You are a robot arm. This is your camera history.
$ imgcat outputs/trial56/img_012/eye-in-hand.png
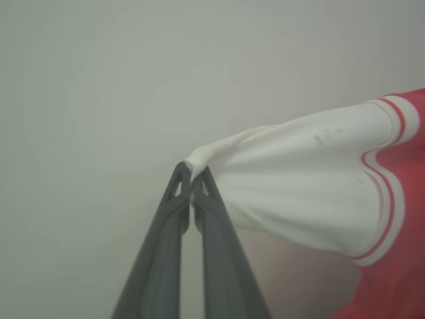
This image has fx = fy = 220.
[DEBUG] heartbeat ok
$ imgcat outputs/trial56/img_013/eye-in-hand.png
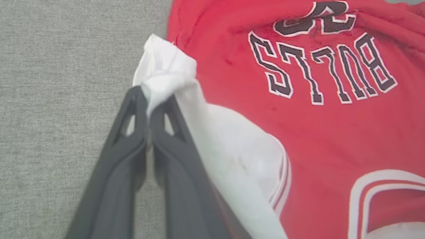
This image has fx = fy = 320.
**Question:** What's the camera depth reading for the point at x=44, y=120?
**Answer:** 199 millimetres

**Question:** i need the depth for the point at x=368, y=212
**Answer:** 249 millimetres

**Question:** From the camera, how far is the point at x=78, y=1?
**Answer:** 253 millimetres

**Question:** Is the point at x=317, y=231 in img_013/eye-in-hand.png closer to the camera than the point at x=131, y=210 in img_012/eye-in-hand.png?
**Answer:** Yes

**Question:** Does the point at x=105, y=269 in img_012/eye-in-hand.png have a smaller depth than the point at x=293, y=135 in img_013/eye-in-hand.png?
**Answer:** No

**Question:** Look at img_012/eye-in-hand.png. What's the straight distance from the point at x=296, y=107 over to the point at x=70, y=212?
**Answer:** 352 millimetres

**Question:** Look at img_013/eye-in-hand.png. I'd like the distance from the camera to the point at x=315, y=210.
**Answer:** 229 millimetres

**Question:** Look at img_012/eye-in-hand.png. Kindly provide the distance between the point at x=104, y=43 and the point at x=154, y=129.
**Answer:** 126 millimetres

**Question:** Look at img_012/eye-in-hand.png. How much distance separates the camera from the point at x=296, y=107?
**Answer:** 284 millimetres

